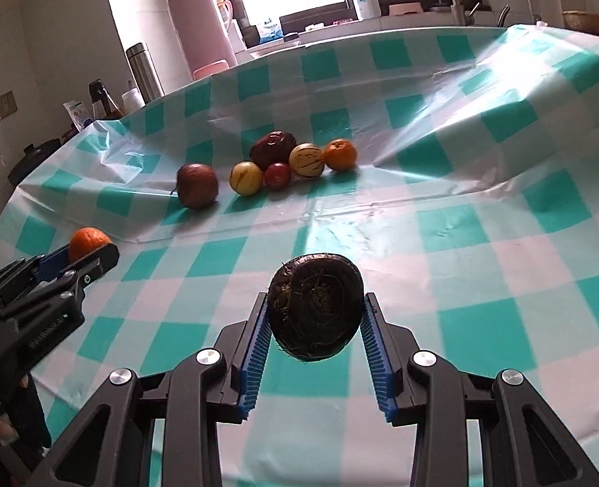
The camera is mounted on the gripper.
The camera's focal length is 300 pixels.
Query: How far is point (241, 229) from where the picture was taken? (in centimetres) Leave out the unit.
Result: 32.3
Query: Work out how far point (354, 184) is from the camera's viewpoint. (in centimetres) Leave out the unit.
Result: 32.9
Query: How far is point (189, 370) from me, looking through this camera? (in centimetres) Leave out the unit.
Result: 7.1
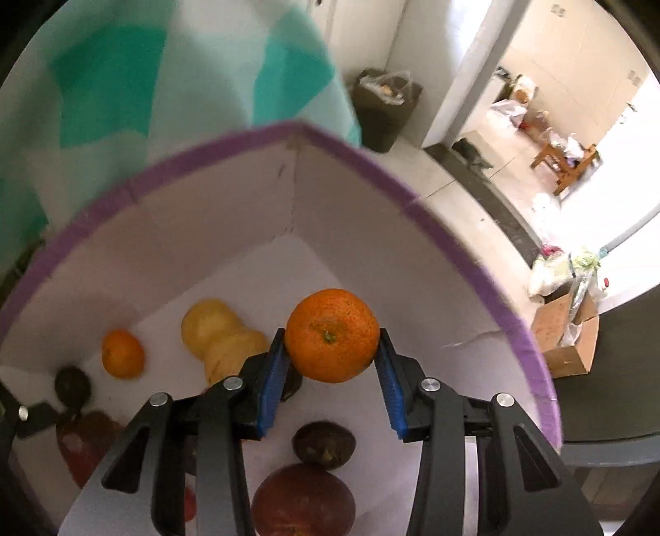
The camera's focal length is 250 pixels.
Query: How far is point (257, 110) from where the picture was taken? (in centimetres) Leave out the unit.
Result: 11.1
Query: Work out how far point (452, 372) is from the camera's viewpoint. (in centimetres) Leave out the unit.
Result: 14.5
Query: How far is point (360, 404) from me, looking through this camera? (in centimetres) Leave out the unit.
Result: 16.9
